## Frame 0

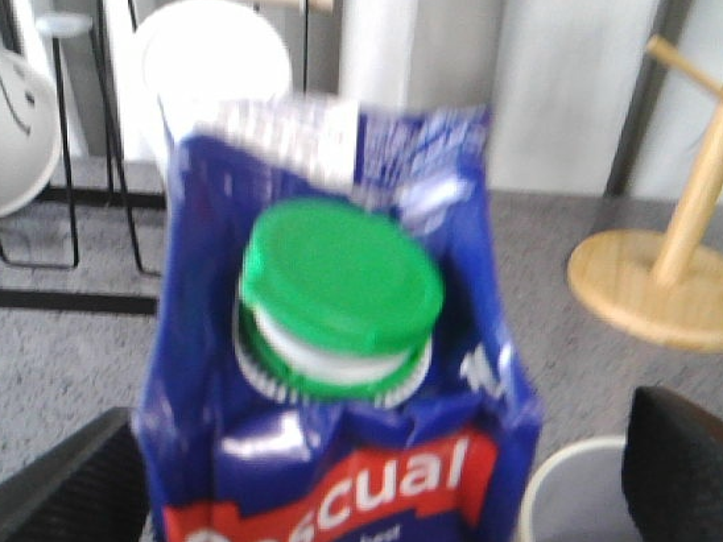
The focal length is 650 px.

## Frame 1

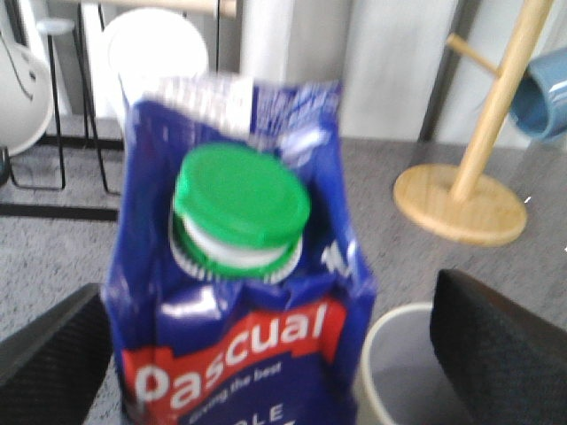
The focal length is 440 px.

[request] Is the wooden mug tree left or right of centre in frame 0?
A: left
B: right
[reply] B: right
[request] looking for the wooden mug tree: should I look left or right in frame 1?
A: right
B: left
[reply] A: right
